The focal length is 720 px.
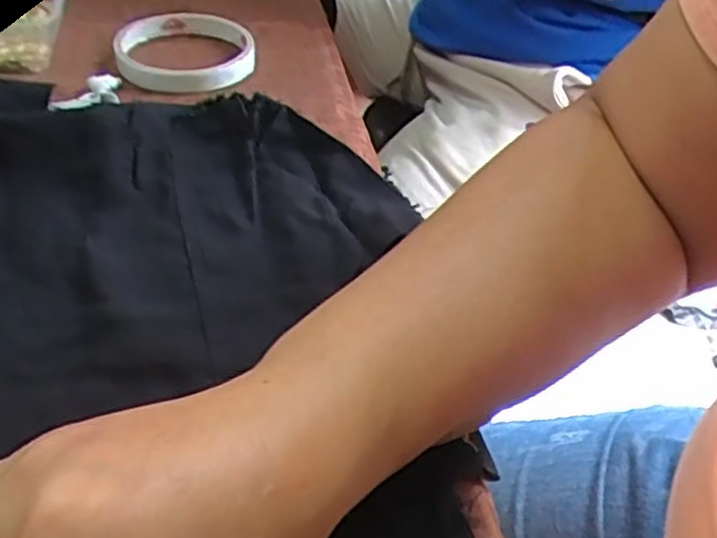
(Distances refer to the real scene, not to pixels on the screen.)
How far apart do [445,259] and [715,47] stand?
0.10 metres

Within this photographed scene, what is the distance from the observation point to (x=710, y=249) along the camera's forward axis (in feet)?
0.91

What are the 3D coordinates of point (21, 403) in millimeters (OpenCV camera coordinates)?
(-120, 48, 255)

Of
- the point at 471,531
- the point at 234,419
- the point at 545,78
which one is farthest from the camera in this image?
the point at 545,78

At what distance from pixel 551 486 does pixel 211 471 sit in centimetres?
29.5

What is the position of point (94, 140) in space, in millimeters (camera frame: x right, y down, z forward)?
(-124, -60, 338)

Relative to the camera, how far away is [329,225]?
32.4 cm

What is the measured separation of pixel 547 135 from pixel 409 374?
13.6 cm

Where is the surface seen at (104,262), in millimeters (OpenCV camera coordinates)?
(-106, -3, 299)

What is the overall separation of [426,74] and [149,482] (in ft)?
2.29

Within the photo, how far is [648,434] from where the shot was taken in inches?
16.24

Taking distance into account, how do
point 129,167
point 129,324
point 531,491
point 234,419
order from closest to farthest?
point 234,419 < point 129,324 < point 129,167 < point 531,491

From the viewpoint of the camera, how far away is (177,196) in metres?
0.34

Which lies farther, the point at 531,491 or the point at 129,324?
the point at 531,491

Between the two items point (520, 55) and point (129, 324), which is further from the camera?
point (520, 55)

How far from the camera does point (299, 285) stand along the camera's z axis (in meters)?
0.30

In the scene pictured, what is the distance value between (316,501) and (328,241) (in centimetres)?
15.5

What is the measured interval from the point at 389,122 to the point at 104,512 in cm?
75.0

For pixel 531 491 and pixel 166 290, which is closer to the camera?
pixel 166 290

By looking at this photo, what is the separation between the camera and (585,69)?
633 millimetres

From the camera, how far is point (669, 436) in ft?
1.33

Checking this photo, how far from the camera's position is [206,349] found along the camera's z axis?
271mm

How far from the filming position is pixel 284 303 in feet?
0.97
